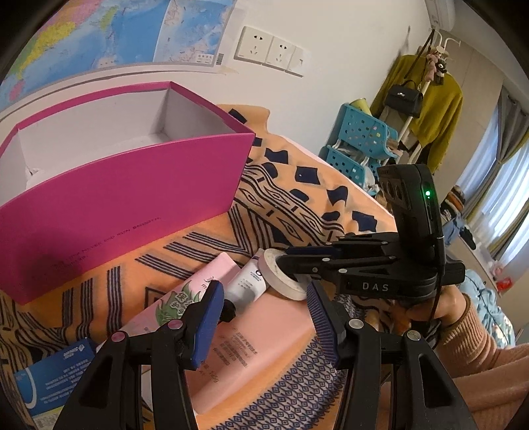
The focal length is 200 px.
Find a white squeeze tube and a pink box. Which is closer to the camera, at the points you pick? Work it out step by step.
White squeeze tube: at (247, 287), depth ≈ 15.0 cm
Pink box: at (105, 172), depth ≈ 9.9 cm
Compare the depths: 9.9 < 15.0
Closer to the camera: pink box
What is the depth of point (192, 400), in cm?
8.6
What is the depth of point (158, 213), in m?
0.165
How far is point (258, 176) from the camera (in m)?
0.298
